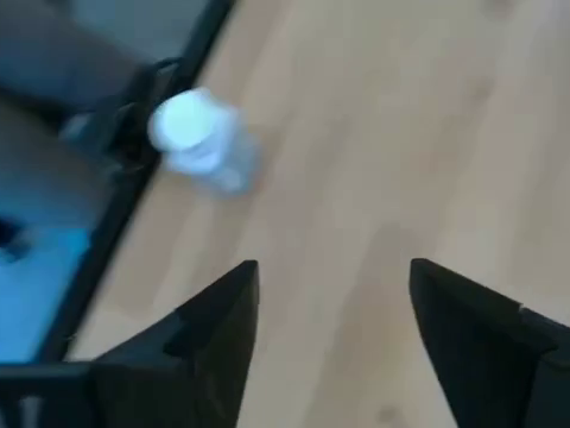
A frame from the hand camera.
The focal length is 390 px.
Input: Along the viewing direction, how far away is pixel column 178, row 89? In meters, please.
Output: I'd estimate 0.357 meters.
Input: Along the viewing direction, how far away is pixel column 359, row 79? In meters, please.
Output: I'd estimate 0.318 meters.
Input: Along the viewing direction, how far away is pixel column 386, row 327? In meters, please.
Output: I'd estimate 0.269 meters.
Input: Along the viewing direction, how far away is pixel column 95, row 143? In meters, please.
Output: I'd estimate 0.291 meters.
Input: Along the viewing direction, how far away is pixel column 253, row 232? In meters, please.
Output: I'd estimate 0.308 meters.
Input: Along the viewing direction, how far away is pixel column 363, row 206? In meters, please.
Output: I'd estimate 0.293 meters.
